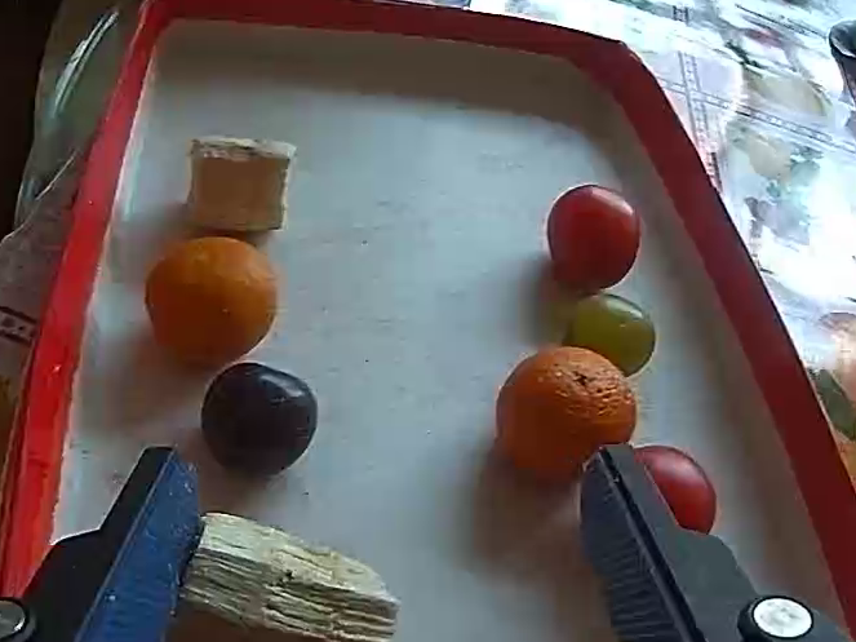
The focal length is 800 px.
If you trim the photo inward from its right edge, which gets cut off first, the green grape @ x=611, y=331 or the dark plum?
the green grape
In image pixels, stepping by dx = x of the dark plum minus x of the green grape @ x=611, y=331 moves you which way, right or left?
left
